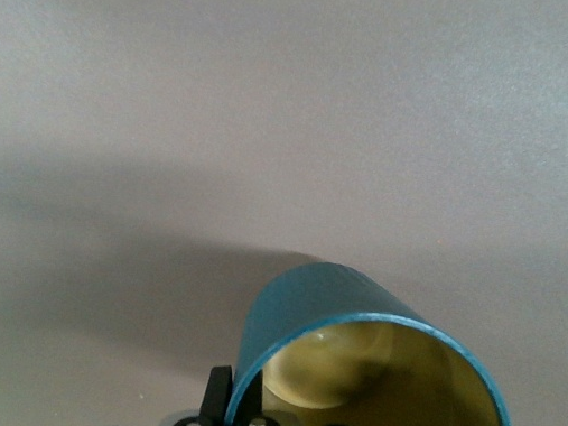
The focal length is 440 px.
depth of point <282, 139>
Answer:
22.3 centimetres.
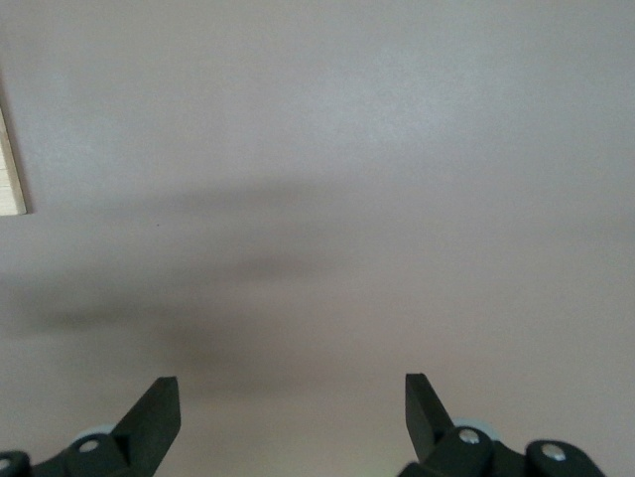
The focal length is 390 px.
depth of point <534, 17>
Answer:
47.5 centimetres.
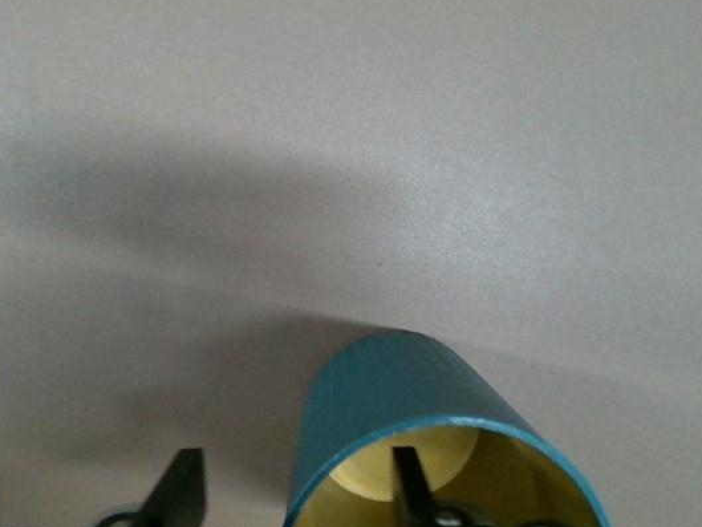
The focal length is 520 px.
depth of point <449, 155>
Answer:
20.3 centimetres.
